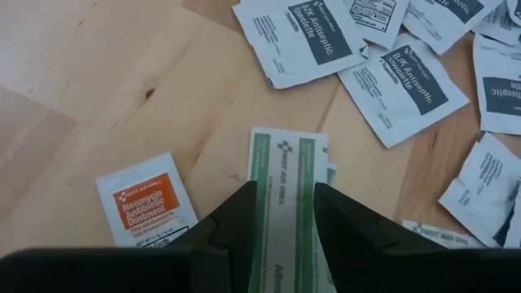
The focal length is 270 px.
Operator: To get the green-striped strip seen at (283, 195) sliding toward the orange ointment packet seen at (146, 203), which side of it do I hit, left or right, camera view?
Robot: right
Operator: Would the orange ointment packet seen at (146, 203) be in the half of this photo touching the neighbouring image if the neighbour went on the left?
Robot: yes
